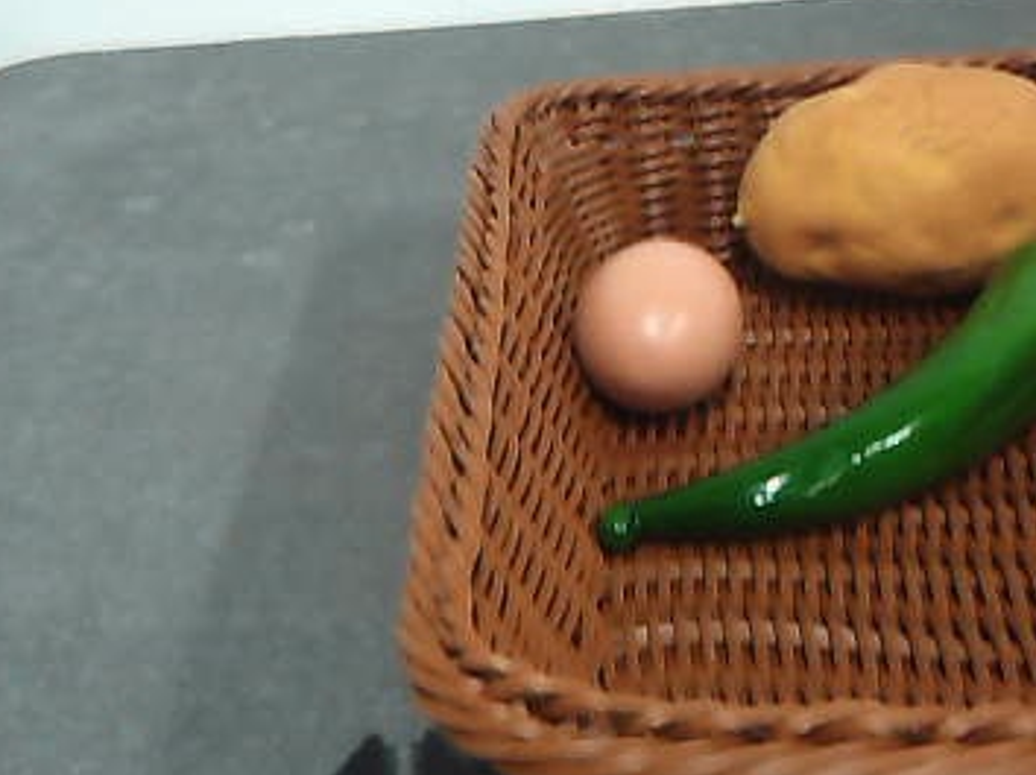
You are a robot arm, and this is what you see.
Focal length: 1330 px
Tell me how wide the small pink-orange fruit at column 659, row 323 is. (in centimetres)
4.3 centimeters

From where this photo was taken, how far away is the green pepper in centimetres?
30.5 centimeters

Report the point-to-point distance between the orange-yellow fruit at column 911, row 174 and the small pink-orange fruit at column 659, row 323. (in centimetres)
8.6 centimeters

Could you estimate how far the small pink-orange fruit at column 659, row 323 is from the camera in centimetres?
33.2 centimeters

